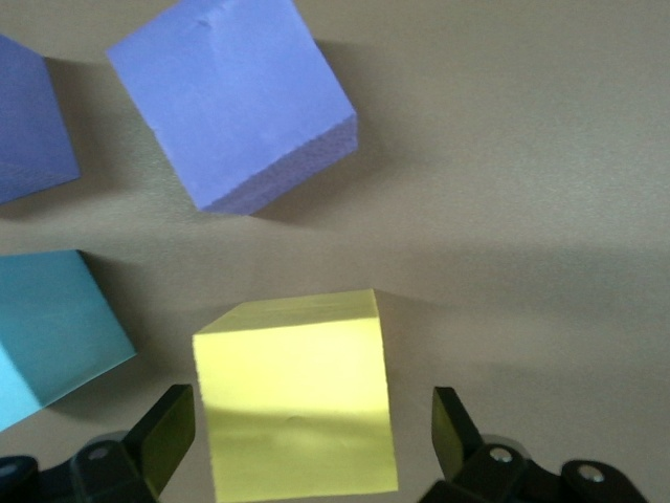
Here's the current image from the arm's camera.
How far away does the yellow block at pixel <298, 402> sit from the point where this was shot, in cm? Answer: around 13.1 cm
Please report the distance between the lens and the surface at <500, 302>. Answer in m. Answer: around 0.186 m
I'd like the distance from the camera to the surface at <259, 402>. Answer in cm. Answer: around 13.2 cm
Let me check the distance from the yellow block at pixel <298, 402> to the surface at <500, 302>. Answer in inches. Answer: around 4.2 in
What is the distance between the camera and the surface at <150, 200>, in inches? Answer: around 7.6 in
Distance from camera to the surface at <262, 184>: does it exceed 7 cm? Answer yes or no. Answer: yes
